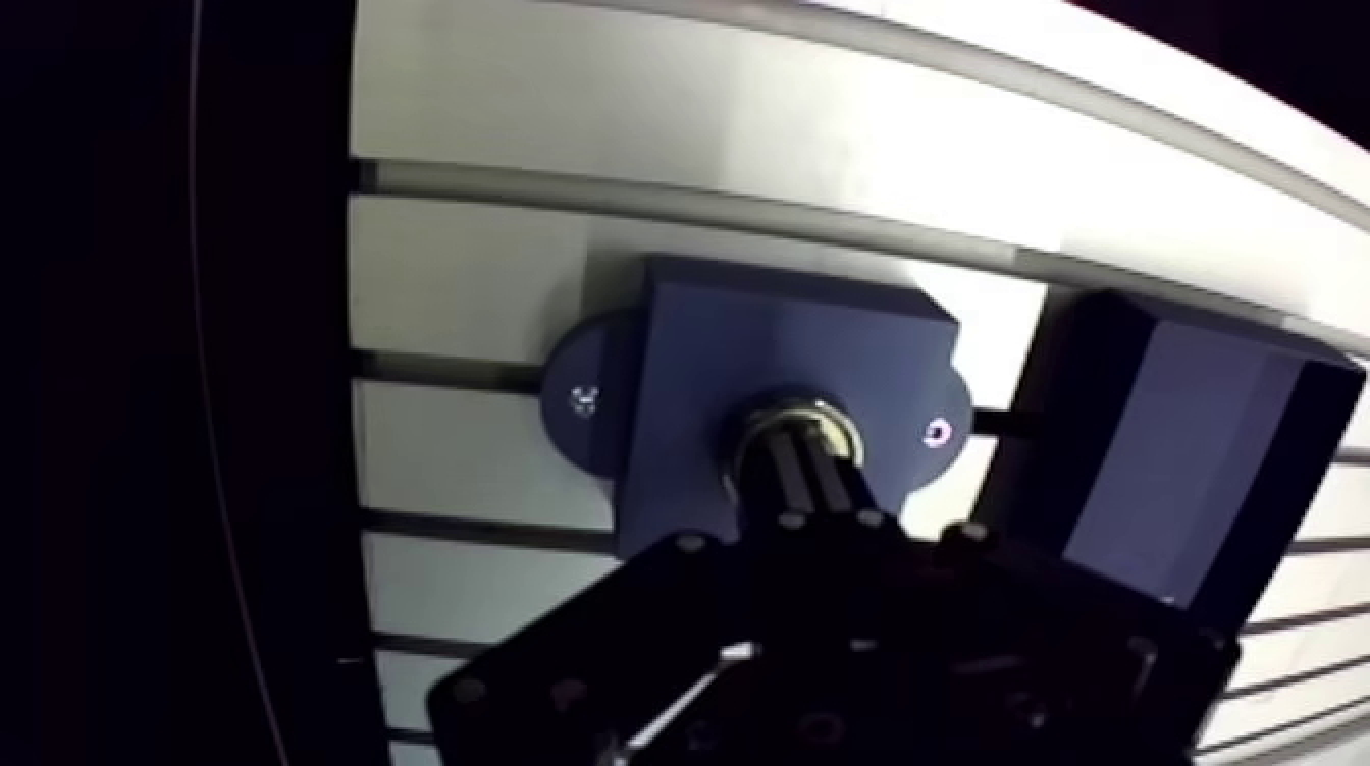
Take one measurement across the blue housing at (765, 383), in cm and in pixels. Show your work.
Physical size ≈ 10.3 cm
Opposite edges: (543, 425), (952, 349)
Size in pixels = √((952 − 543)² + (425 − 349)²) = 416 px
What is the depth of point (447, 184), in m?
0.185
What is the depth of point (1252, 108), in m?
0.181
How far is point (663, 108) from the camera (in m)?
0.174
